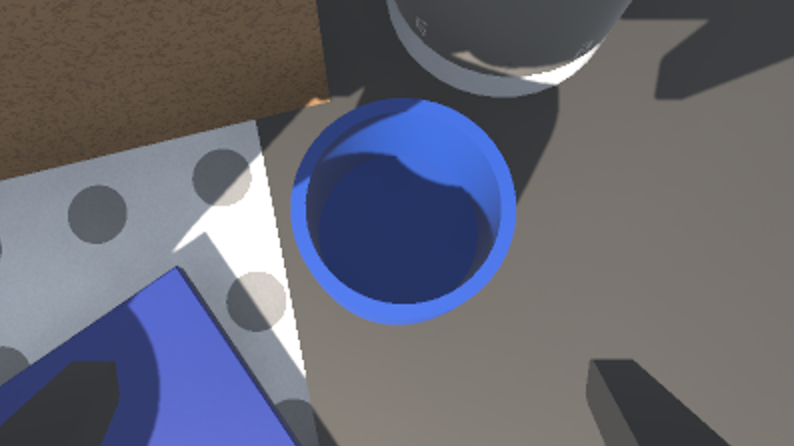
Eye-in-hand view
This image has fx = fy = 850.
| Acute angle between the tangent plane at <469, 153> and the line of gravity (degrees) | 1 |
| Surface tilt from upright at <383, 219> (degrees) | 90 |
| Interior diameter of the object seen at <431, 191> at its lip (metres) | 0.041 |
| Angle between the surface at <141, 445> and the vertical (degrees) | 90 |
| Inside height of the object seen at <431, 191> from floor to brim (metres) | 0.033 |
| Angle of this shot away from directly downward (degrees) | 11 |
